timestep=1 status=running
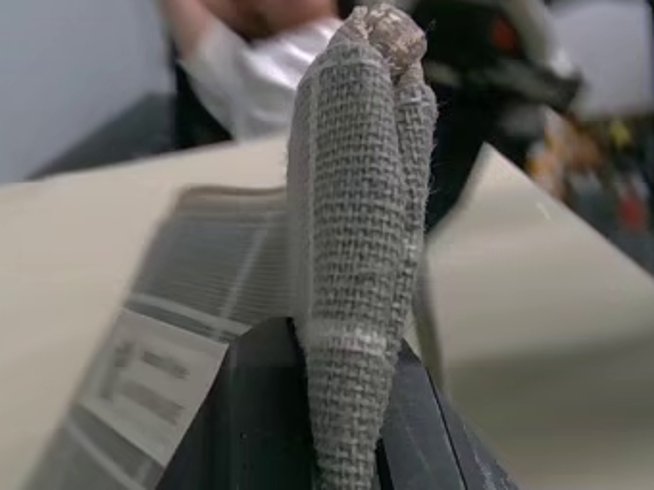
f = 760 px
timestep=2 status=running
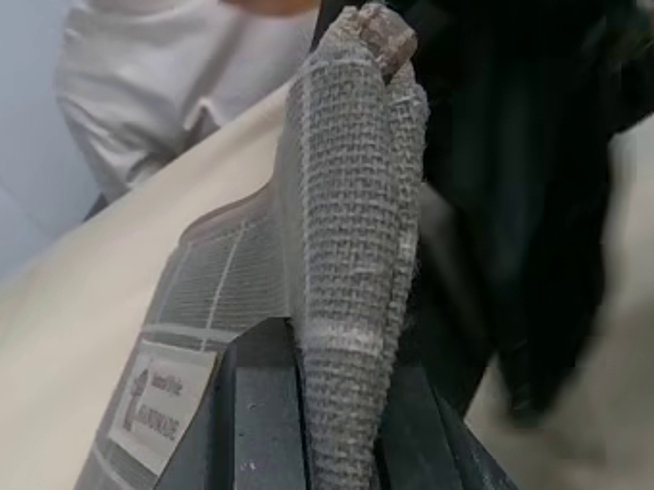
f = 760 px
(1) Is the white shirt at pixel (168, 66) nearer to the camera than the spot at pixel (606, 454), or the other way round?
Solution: The spot at pixel (606, 454)
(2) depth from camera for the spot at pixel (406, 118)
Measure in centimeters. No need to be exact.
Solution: 9 cm
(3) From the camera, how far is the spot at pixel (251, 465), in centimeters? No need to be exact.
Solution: 6 cm
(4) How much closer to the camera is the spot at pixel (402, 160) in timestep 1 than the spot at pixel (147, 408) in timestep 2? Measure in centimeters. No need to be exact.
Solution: 8 cm
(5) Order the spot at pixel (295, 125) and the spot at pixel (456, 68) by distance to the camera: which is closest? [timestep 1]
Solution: The spot at pixel (295, 125)
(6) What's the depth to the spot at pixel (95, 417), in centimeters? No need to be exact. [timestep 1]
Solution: 19 cm
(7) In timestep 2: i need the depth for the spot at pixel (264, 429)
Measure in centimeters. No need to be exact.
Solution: 7 cm
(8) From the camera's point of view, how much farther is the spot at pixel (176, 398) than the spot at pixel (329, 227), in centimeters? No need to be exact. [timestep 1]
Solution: 8 cm
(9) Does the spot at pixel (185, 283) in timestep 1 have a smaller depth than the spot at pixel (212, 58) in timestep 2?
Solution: Yes
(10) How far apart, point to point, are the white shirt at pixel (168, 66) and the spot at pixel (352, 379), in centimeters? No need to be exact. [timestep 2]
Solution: 86 cm
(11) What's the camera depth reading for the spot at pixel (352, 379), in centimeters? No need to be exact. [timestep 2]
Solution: 7 cm
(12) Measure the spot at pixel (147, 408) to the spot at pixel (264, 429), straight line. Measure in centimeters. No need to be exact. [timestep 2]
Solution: 10 cm
